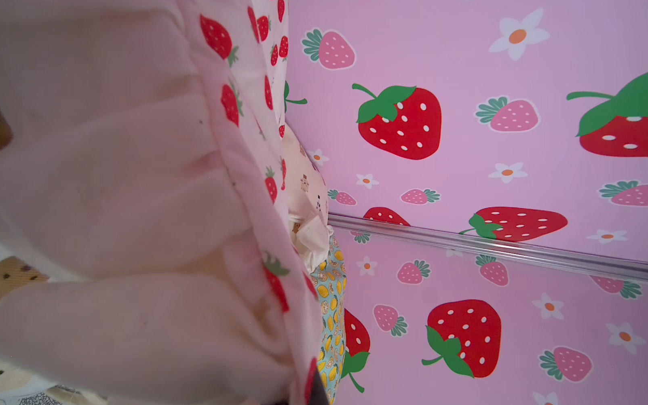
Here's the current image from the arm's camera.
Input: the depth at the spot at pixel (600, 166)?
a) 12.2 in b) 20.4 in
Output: b
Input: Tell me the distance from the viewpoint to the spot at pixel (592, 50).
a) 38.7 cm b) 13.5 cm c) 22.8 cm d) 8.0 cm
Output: a
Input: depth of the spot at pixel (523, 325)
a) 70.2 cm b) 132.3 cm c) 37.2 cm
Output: a
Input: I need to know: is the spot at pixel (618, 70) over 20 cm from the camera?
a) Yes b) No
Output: a
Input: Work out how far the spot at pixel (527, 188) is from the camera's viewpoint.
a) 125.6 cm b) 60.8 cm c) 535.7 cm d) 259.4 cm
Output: b
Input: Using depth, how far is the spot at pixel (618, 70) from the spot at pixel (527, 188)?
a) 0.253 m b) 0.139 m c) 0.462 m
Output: a
